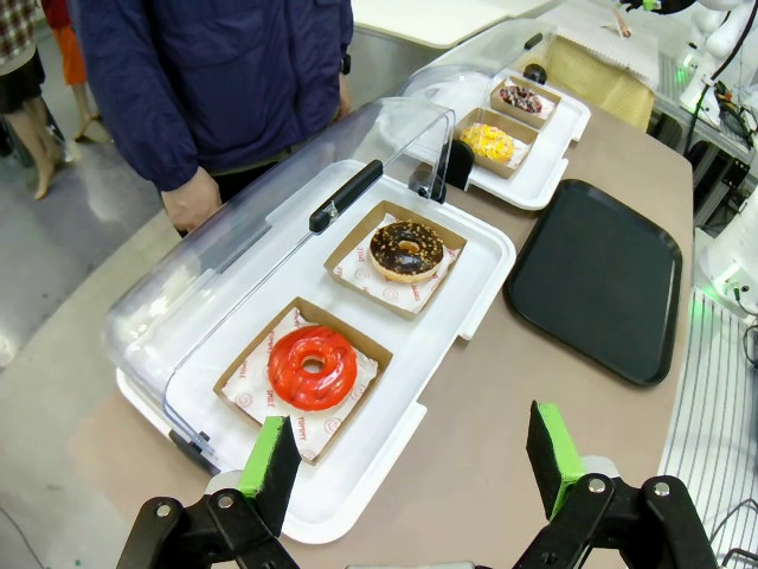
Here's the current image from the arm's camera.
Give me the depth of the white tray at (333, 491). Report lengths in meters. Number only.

0.381

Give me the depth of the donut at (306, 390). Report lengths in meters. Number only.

0.405

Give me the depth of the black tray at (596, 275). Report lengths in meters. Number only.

0.585

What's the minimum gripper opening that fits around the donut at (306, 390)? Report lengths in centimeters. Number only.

8.9

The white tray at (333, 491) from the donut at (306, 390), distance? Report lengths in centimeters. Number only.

10.3

